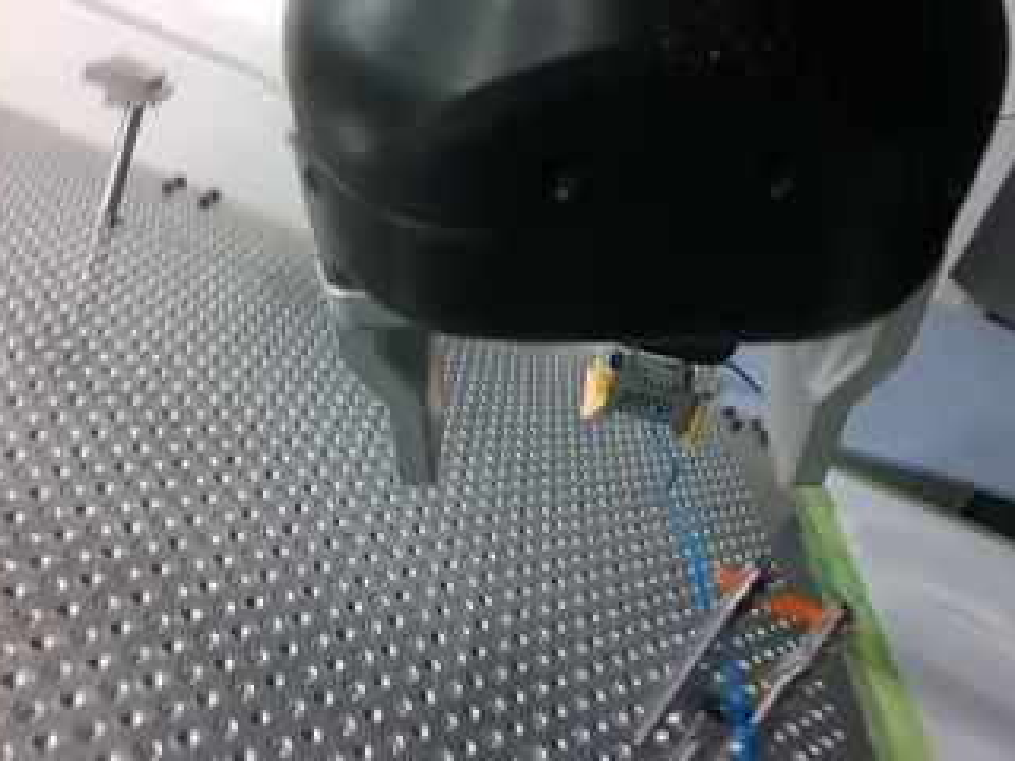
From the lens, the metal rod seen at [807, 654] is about 24.8cm away.
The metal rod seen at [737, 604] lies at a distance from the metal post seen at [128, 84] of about 54.3cm.
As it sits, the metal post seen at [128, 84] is 11.5cm tall.
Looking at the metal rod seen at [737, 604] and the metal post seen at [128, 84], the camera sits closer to the metal rod.
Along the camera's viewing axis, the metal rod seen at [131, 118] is 65.5cm out.
